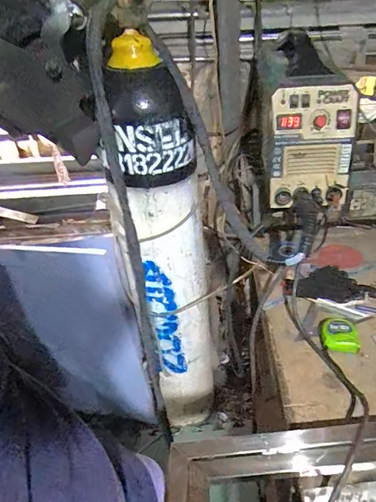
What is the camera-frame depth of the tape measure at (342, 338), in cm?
72.1
